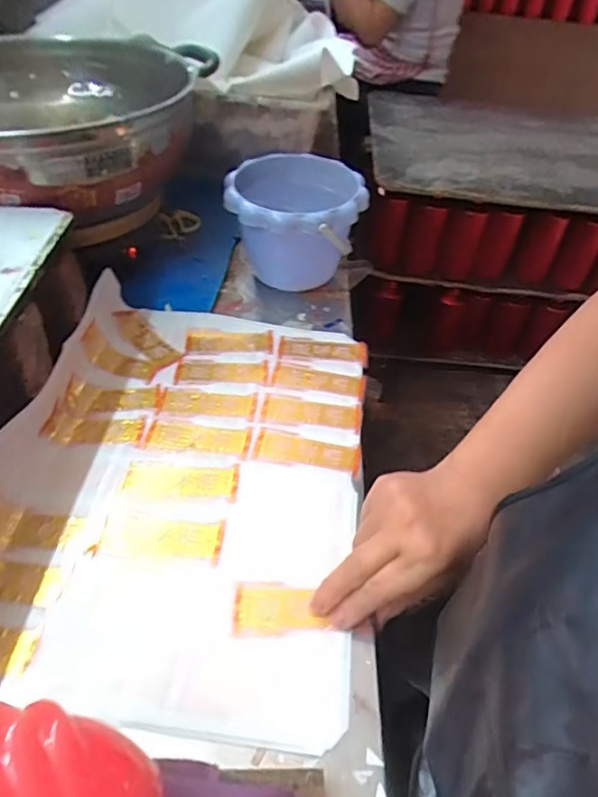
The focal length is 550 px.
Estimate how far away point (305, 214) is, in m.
0.590
